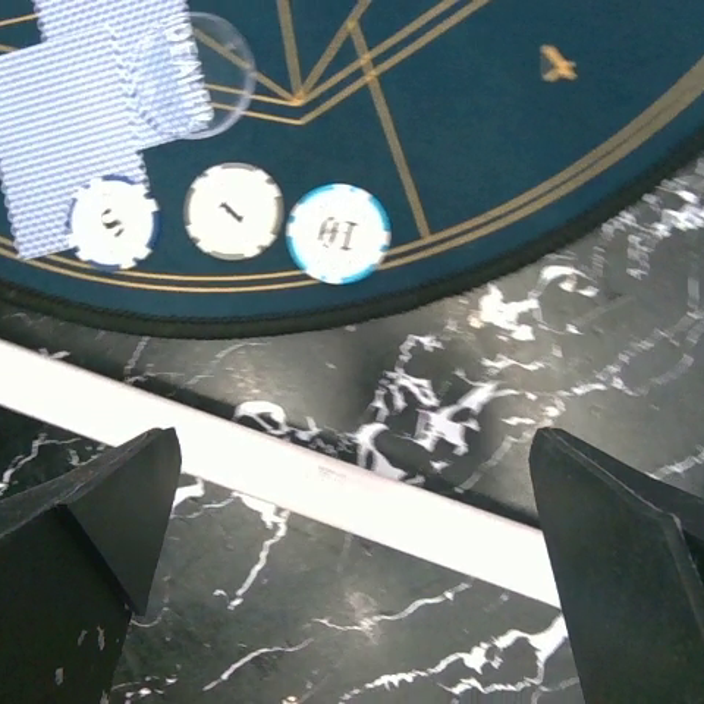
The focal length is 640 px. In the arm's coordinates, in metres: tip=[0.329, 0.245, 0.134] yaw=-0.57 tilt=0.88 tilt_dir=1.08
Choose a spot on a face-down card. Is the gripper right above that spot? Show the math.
Face-down card: at (84, 110)
Going straight down, the gripper lands at: (380, 405)
Error right in the image ≈ -0.125 m
Error up in the image ≈ 0.125 m
Image right, in the arm's axes = (cos(yaw), sin(yaw)) = (cos(-0.57), sin(-0.57)) = (0.842, -0.540)
Image up, in the arm's axes = (-sin(yaw), cos(yaw)) = (0.540, 0.842)
Move = error right × image right + error up × image up = -0.125 × (0.842, -0.540) + 0.125 × (0.540, 0.842) = (-0.038, 0.173) m
Goal = tip + move = (0.329, 0.245) + (-0.038, 0.173) = (0.291, 0.418) m
Distance to move = √((-0.038)² + 0.173²) = 0.177 m
Lined up (within 0.02 m)? 0.177 ≥ 0.02, so no
